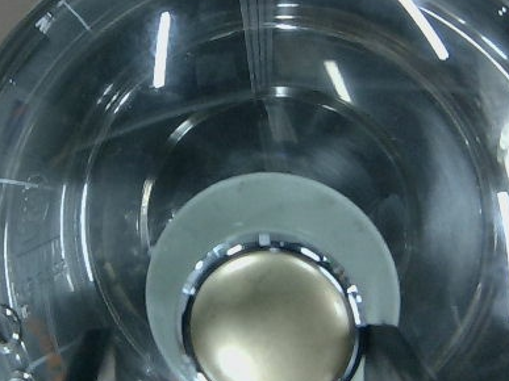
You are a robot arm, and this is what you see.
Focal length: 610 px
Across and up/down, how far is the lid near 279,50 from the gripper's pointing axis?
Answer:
2.1 cm right, 8.4 cm up
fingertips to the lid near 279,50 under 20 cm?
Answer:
yes
